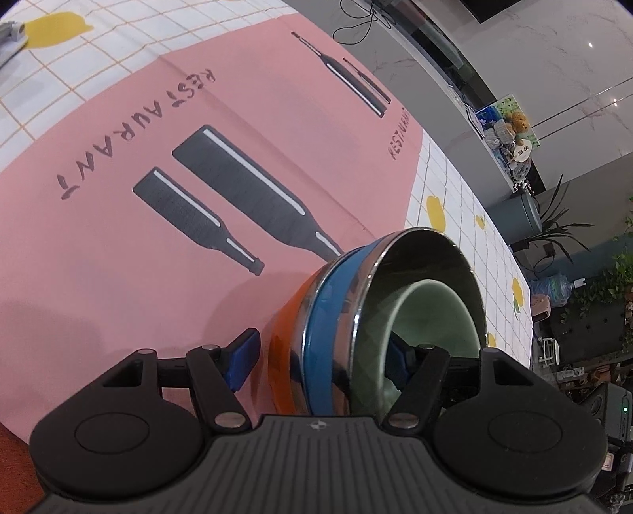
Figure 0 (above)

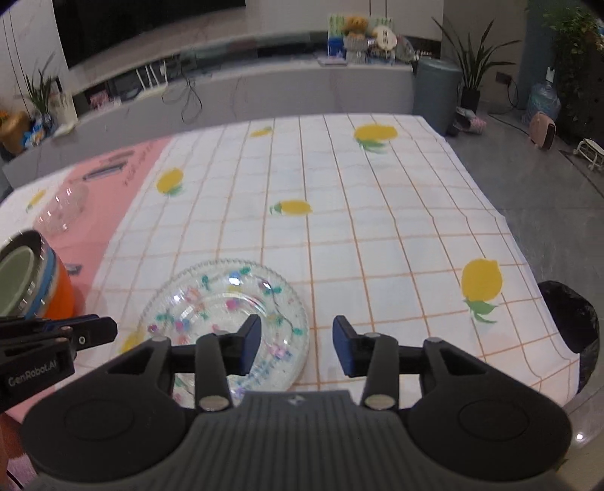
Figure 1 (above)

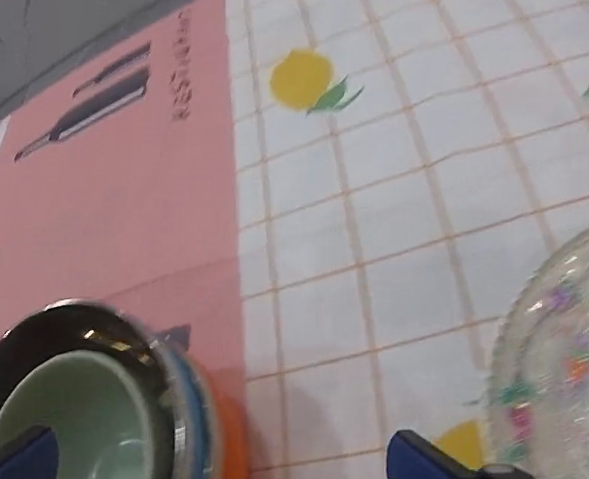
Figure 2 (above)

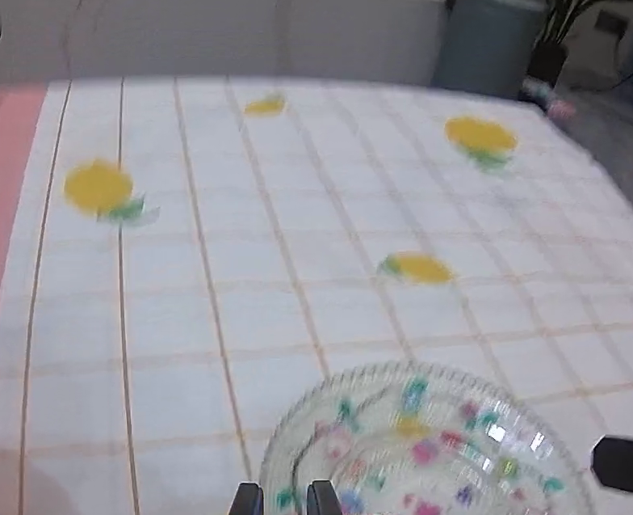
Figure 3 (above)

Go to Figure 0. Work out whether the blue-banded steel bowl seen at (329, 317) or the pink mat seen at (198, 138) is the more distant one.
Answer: the pink mat
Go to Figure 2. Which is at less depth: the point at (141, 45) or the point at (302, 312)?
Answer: the point at (302, 312)
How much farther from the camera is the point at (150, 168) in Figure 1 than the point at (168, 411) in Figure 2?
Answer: 259mm
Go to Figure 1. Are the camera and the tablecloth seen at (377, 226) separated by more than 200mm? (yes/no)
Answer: yes
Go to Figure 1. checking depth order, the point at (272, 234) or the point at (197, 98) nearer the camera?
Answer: the point at (272, 234)
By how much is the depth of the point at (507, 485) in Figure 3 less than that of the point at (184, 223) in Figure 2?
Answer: 104mm
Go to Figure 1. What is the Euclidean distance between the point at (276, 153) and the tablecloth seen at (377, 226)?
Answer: approximately 215mm
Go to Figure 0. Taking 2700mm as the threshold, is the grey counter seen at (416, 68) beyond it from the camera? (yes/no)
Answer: no
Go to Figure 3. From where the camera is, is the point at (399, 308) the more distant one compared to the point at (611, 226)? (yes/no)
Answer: no
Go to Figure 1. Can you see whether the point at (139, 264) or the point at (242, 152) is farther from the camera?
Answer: the point at (242, 152)
